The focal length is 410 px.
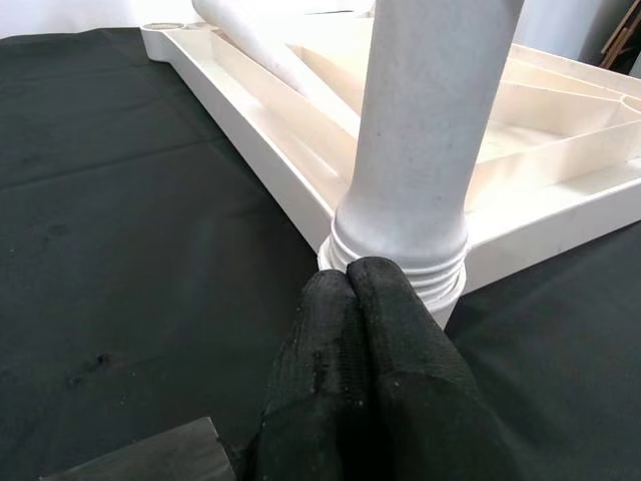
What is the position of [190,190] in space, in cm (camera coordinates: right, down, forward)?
(-7.6, -3.1, 24.1)

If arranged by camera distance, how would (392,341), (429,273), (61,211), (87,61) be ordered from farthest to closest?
(87,61)
(61,211)
(429,273)
(392,341)

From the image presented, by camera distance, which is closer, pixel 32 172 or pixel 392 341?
pixel 392 341

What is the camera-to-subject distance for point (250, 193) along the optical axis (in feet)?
0.789

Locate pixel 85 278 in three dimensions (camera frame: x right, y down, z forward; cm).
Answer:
(-10.4, 1.5, 18.1)

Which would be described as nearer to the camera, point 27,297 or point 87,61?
point 27,297

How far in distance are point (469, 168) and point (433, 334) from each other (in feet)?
0.219

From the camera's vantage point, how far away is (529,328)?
0.174 metres

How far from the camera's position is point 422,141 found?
0.380 feet

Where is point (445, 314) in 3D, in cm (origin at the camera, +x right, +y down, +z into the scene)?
(4.4, 2.5, 14.0)

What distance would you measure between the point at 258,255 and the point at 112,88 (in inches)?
11.20

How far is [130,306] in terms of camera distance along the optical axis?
0.168 meters

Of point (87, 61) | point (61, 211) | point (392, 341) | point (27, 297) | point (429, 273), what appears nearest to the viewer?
point (392, 341)

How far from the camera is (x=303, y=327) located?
0.071m

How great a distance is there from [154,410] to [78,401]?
2.6 centimetres

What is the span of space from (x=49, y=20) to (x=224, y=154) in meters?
0.410

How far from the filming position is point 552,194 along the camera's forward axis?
9.47 inches

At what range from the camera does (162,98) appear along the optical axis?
0.358m

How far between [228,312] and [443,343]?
0.118m

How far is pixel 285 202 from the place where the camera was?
0.210 metres

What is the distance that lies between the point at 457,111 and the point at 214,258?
0.426 ft

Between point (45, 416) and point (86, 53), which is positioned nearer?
point (45, 416)

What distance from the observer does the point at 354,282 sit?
86 millimetres
